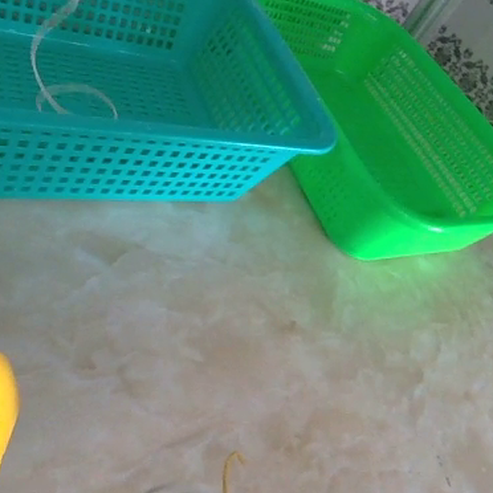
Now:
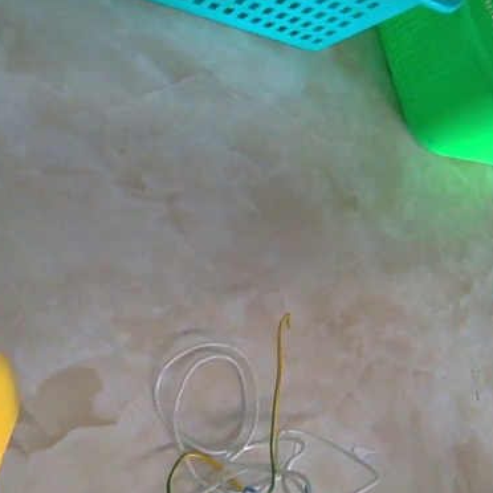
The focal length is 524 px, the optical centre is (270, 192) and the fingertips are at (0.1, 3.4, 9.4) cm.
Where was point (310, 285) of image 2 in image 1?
[262, 416]
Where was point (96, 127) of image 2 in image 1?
[45, 324]
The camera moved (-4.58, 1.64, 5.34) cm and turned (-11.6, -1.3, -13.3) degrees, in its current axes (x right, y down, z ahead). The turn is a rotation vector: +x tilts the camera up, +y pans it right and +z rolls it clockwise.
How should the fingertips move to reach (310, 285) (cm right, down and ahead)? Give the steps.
In image 1: (262, 416)
Lens distortion: small
With the camera's turn undone = (262, 416) rotated by (11.6, 1.3, 13.3) degrees = (238, 294)
Disparity in x = 238 − 310 = -72 px
Pixels from centre = 238 − 270 = -32 px
Depth = (focal length × move right − pixels from centre × move ahead) ÷ disparity = (524 × (-4.58) − (-32) × 5.34) ÷ (-72) = (-2399.92 − (-170.88)) ÷ (-72) = -2229.04 ÷ (-72) = 31.0 cm
Right of the camera = (x − centre x) × depth ÷ focal length = (310 − 270) × 31.0 ÷ 524 = 2.4 cm
Down from the camera = (y − centre y) × depth ÷ focal length = (285 − 192) × 31.0 ÷ 524 = 5.5 cm
Offset = (right, down, depth) − fingertips = (2.4, 5.5, 31.0) − (0.1, 3.4, 9.4) = (2.3, 2.1, 21.6) cm
If I closed now, would that point be between the fingertips? no
